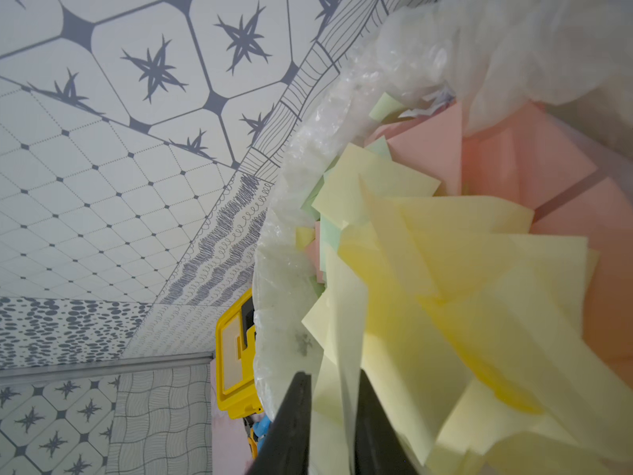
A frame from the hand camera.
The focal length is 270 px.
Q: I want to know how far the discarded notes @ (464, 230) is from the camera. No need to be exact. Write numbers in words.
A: Eleven centimetres
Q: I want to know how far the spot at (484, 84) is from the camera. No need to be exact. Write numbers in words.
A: Ten centimetres
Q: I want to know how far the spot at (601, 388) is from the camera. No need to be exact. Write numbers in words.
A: Seven centimetres
